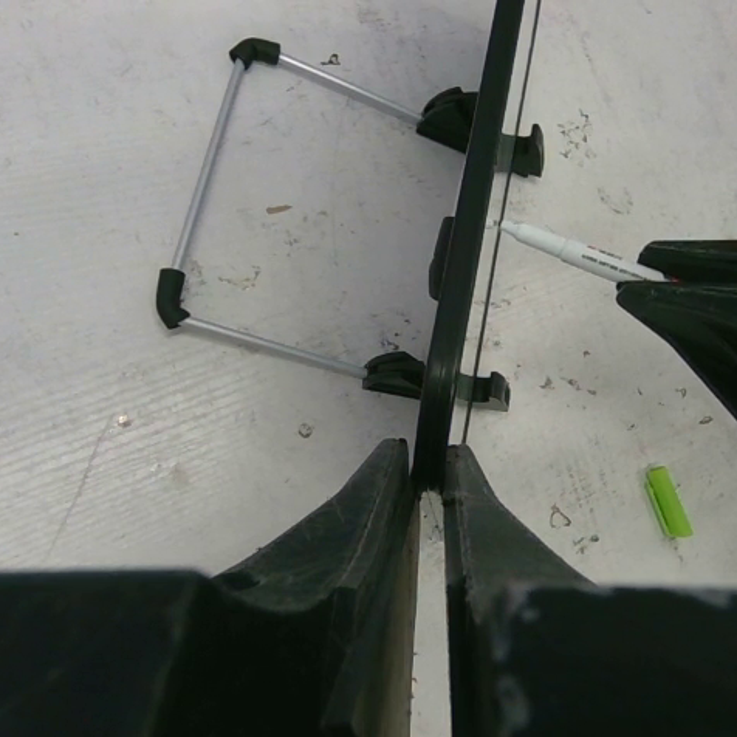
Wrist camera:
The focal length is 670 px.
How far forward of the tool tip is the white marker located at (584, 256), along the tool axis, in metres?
Around 0.13 metres forward.
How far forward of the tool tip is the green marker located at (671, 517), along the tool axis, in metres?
Around 0.10 metres forward.
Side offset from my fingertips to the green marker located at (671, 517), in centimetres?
From here, 13 centimetres to the right.
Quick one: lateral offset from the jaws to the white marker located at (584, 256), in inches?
About 2 inches to the right, I think.
